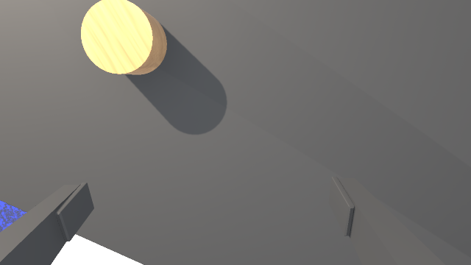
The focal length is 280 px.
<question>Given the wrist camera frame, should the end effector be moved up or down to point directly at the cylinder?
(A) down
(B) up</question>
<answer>B</answer>
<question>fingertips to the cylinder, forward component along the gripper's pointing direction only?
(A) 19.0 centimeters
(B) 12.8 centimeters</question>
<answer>B</answer>
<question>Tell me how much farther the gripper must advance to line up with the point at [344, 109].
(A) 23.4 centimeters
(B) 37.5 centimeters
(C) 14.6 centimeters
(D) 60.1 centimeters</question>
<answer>C</answer>
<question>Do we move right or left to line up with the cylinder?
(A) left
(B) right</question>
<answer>A</answer>
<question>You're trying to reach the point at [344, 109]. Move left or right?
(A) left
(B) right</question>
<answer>B</answer>
